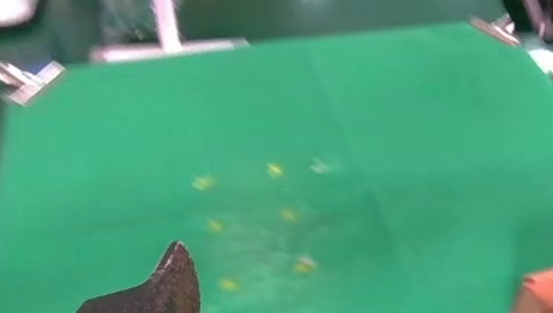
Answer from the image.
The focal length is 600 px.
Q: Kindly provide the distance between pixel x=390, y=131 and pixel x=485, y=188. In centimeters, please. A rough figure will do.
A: Close to 12 cm.
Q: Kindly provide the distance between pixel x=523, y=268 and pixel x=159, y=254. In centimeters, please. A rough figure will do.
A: Close to 30 cm.
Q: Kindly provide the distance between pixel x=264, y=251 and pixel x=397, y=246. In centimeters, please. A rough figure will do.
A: Close to 11 cm.
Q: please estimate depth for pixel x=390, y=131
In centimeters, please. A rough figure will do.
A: Somewhere near 62 cm.
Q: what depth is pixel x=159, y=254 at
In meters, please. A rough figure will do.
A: Maybe 0.50 m.
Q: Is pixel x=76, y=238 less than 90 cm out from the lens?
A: Yep
